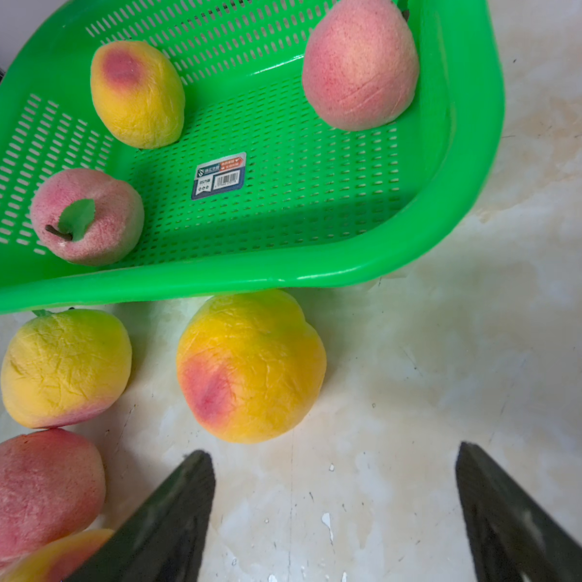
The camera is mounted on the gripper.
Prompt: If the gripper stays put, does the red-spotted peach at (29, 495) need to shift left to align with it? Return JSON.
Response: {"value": false}

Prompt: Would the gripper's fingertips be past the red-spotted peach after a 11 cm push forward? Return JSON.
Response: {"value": true}

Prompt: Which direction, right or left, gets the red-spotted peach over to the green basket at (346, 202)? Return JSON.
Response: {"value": "right"}

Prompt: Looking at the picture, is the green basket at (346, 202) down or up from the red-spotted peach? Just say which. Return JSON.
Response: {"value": "up"}

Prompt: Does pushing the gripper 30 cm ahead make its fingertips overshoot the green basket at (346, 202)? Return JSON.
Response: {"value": true}

